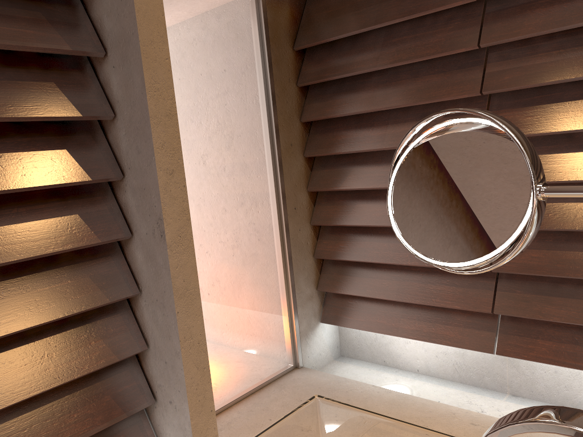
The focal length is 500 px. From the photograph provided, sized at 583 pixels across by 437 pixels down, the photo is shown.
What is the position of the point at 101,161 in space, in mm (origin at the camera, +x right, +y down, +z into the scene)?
(-590, -176, 1569)

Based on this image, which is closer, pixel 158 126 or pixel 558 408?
pixel 558 408

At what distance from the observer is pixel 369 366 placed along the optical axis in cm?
287

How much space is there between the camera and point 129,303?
1714 mm

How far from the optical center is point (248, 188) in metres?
2.50

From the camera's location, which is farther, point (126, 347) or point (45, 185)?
point (126, 347)

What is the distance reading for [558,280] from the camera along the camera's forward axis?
209 centimetres

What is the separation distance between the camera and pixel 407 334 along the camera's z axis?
252 cm

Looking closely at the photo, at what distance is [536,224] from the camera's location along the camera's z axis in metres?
0.50

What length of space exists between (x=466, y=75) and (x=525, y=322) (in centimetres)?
110

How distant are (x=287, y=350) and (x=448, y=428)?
955 millimetres

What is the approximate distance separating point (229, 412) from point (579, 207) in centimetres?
174

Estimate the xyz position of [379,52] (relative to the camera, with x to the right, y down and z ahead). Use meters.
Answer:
(0.42, -0.79, 2.41)

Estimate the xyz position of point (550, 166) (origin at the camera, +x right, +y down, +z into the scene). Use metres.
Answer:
(1.02, -0.21, 1.99)

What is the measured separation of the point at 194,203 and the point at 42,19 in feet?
3.23

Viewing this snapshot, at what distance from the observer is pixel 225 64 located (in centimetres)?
238

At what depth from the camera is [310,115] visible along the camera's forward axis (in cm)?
270

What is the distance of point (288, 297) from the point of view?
272 cm

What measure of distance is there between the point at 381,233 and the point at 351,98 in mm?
704

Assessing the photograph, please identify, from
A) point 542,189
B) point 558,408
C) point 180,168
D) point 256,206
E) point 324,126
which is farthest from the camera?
point 324,126

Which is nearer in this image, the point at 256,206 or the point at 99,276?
the point at 99,276

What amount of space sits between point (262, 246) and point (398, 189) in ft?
6.55

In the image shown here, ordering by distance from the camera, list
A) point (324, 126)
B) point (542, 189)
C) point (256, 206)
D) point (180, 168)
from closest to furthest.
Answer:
1. point (542, 189)
2. point (180, 168)
3. point (256, 206)
4. point (324, 126)
